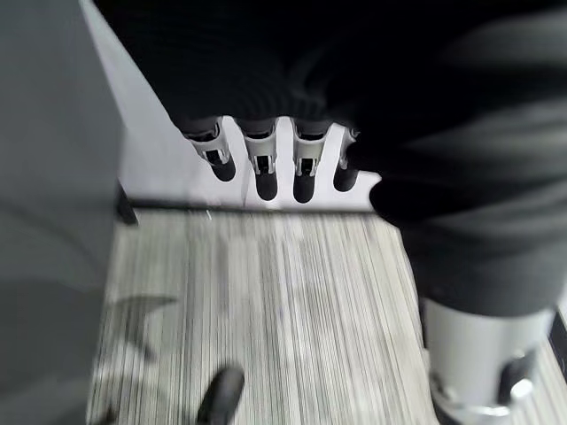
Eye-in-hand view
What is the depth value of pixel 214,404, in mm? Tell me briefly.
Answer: It's 535 mm away.
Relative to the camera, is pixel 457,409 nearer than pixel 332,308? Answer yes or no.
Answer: yes
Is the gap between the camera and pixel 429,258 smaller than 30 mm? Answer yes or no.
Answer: no
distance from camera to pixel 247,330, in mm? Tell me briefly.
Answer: About 616 mm.
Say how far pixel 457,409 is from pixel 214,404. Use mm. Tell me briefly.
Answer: My estimate is 538 mm.
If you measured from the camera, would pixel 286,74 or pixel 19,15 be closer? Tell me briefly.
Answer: Pixel 286,74 is closer.
